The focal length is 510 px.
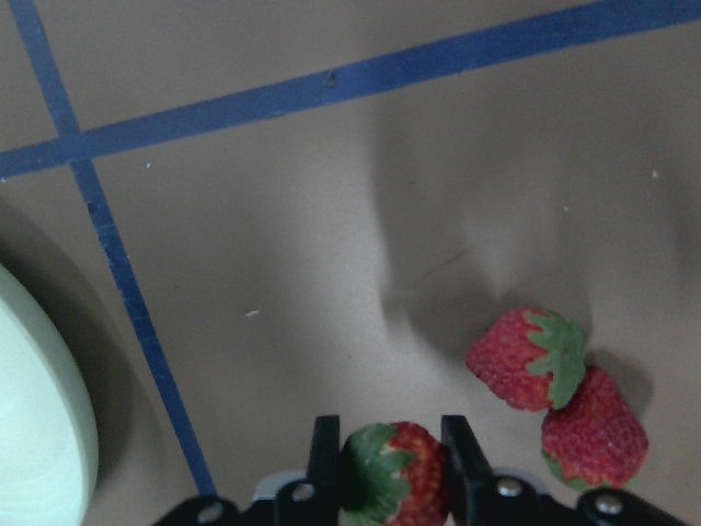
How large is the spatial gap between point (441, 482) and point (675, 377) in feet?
0.30

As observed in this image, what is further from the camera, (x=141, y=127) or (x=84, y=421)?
(x=84, y=421)

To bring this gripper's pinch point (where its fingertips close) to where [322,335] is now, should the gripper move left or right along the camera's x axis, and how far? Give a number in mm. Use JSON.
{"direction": "left", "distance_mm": 23}

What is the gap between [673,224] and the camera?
0.491ft

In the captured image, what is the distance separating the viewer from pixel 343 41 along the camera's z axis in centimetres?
15.1

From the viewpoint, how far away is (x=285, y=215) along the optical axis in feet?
0.58

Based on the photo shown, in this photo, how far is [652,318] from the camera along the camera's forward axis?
0.16m

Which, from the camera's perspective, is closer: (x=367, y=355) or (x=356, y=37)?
(x=356, y=37)

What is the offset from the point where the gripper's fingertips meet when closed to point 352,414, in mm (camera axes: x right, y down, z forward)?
(-12, 2, 41)

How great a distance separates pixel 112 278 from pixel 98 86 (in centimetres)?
7.3

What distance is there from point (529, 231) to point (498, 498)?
0.08 metres

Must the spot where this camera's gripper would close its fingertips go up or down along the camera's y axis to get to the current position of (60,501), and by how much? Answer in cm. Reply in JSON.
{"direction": "down", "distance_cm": 5.3}

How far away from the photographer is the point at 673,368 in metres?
0.17

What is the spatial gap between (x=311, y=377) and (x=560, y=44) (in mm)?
141

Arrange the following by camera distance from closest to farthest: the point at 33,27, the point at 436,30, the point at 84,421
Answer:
the point at 436,30 < the point at 33,27 < the point at 84,421

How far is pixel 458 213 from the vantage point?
6.40 inches

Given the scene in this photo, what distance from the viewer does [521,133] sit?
0.15 meters

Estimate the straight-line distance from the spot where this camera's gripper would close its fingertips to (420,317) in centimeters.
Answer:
4.5

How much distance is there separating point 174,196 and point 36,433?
0.470 feet

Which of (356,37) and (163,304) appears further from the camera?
(163,304)

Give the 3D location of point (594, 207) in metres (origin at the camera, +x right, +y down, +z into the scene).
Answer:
(0.073, -0.017, 0.153)

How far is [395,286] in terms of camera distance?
0.580ft

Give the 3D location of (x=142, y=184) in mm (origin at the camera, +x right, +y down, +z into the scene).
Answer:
(-76, -29, 184)

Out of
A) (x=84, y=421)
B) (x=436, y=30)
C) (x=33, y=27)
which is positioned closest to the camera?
(x=436, y=30)

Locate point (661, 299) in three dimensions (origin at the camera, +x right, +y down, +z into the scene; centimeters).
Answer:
(9.7, 1.1, 15.9)

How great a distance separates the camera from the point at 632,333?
0.17m

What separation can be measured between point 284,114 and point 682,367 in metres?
0.15
